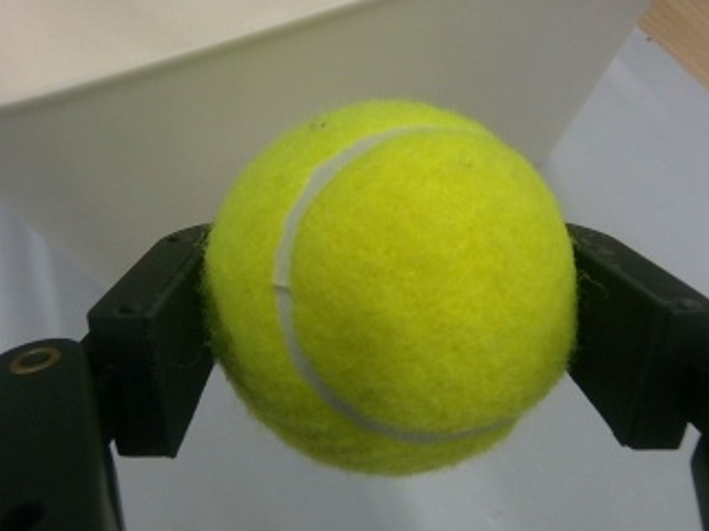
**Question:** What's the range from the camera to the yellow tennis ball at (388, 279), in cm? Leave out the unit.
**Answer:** 7.0

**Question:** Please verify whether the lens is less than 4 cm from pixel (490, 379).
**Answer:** no

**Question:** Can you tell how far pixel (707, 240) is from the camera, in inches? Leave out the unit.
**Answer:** 10.0

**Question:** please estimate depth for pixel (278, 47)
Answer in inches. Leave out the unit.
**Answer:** 4.4

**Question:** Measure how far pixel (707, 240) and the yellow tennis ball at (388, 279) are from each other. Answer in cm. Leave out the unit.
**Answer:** 25.7

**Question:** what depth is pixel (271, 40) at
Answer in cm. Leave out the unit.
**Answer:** 11.0

